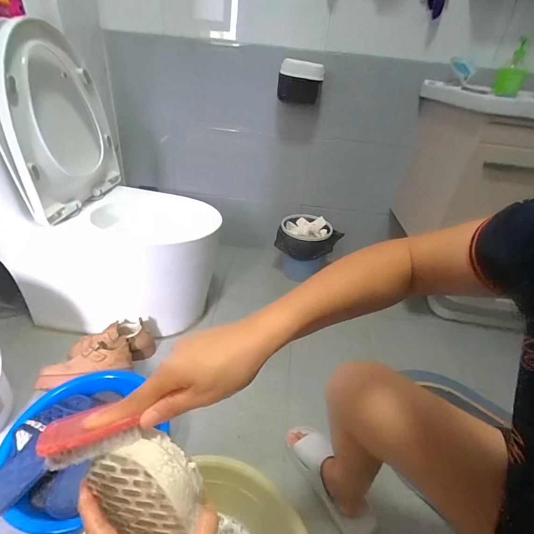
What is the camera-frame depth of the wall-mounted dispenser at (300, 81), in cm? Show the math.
Edge pixels: (278, 79), (321, 86)
Actual size parallel to the image plane: about 16.0 cm
Apparent size = sqrt((321 - 278)^2 + (86 - 79)^2) = 44 px
Focal length: about 320 px
Distance = focal length * actual size / apparent size = 320 * 16.0 / 44 = 116.4 cm
